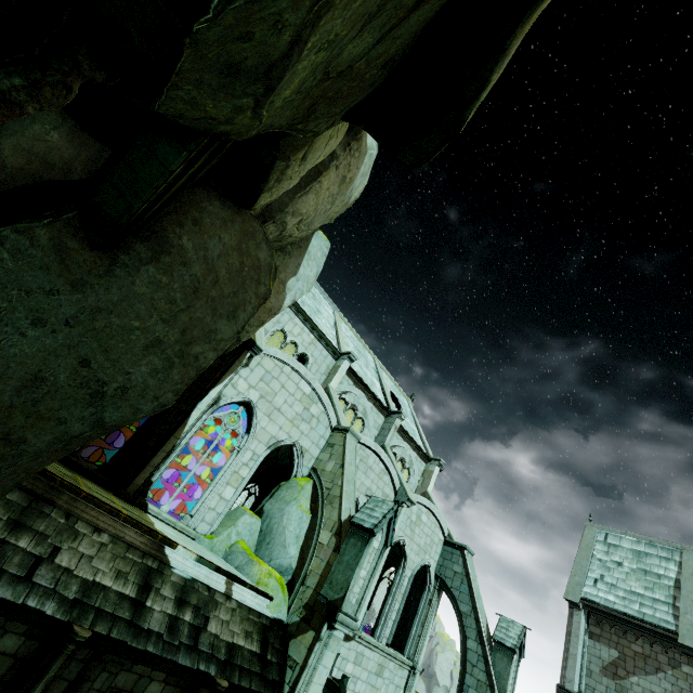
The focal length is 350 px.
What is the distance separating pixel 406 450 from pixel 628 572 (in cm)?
1418

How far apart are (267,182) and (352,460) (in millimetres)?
11872

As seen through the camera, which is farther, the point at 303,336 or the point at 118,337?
the point at 303,336

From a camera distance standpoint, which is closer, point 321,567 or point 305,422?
point 321,567

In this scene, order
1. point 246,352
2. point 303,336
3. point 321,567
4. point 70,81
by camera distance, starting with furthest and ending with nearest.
1. point 303,336
2. point 246,352
3. point 321,567
4. point 70,81

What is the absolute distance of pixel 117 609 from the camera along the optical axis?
7223 millimetres

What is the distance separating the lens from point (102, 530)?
7770mm

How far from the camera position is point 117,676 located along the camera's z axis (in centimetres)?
695

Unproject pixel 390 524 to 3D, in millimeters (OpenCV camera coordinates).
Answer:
(1437, 5835, 11352)

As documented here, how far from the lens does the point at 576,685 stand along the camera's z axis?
57.6 feet

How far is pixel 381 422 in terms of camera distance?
77.2 ft

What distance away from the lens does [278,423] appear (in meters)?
14.3

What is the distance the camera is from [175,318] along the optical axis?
5.54 m

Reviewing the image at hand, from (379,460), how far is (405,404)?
1327 centimetres

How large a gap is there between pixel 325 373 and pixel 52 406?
1598 centimetres

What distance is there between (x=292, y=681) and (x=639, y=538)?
23530 mm

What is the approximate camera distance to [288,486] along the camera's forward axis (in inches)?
552

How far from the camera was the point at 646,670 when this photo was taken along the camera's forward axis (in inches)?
661

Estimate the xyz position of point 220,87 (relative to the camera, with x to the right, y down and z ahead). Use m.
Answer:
(-0.94, -1.92, 2.57)

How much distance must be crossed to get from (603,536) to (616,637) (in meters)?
5.96

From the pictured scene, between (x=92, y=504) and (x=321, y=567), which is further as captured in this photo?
(x=321, y=567)

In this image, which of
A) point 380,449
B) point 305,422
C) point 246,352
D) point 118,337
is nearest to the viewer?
point 118,337

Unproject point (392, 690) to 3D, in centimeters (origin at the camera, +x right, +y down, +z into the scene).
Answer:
(225, 1681, 1694)
